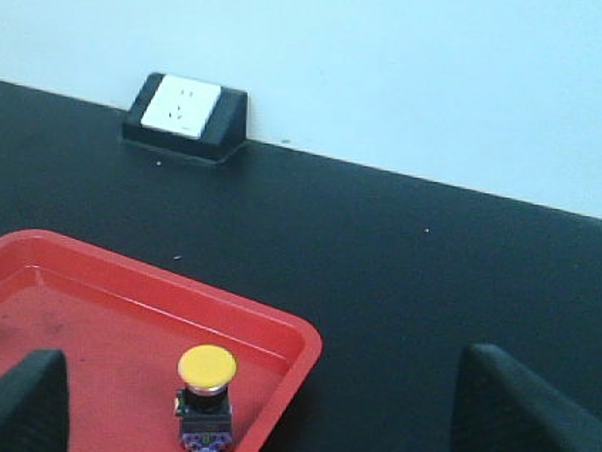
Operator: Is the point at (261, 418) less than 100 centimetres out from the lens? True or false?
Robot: True
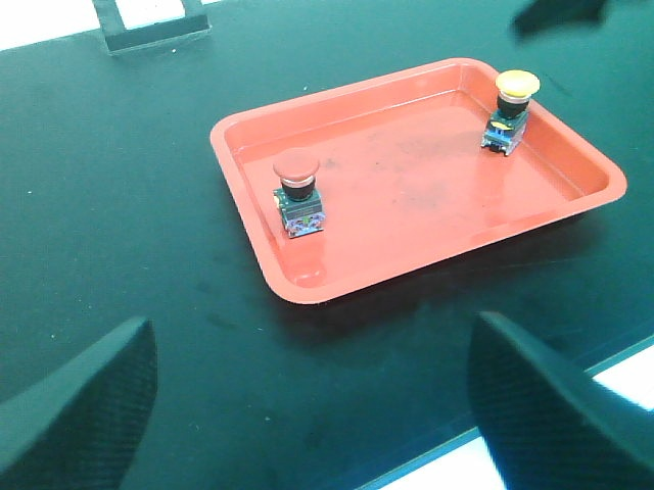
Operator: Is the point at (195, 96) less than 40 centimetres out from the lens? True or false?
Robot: False
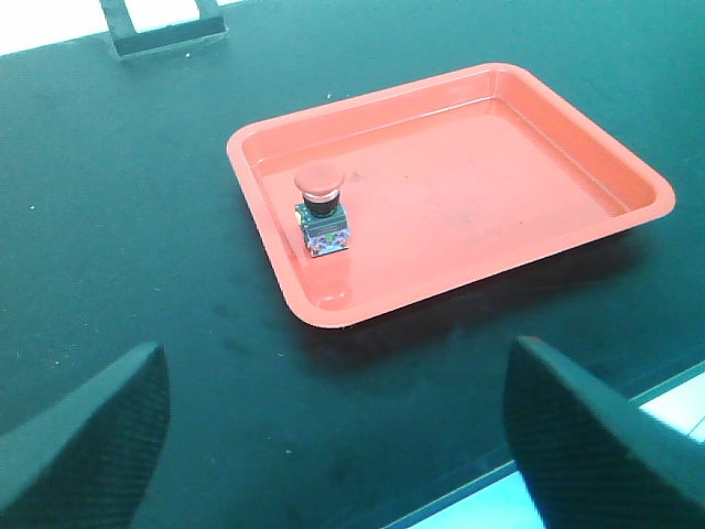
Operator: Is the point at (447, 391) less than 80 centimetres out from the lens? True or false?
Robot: True
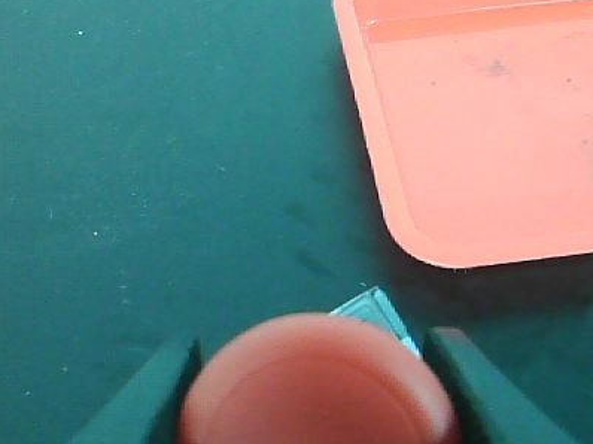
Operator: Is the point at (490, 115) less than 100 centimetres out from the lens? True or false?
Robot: True
